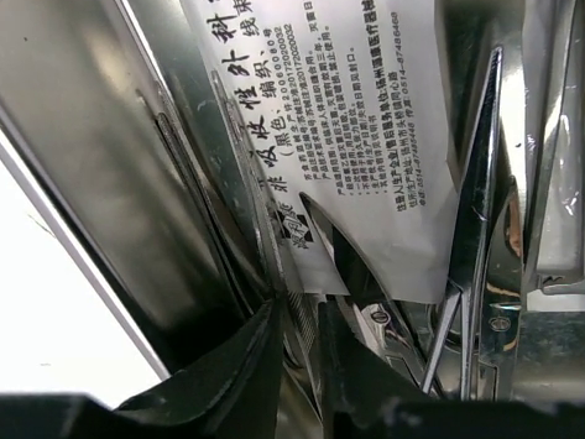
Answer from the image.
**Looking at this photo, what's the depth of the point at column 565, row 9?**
3.4 in

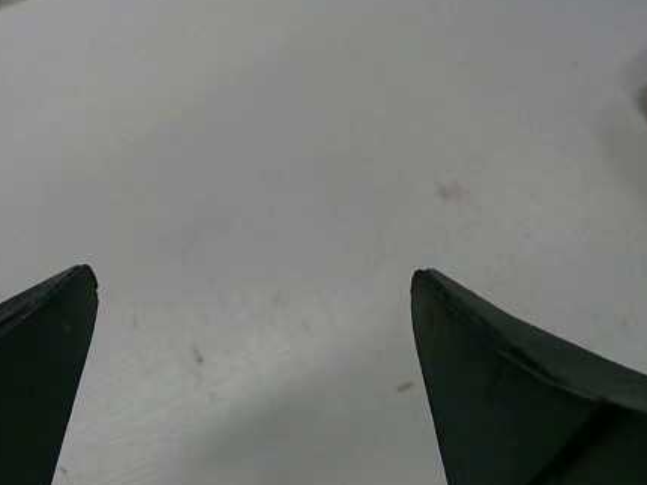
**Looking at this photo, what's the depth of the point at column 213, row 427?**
13.3 in

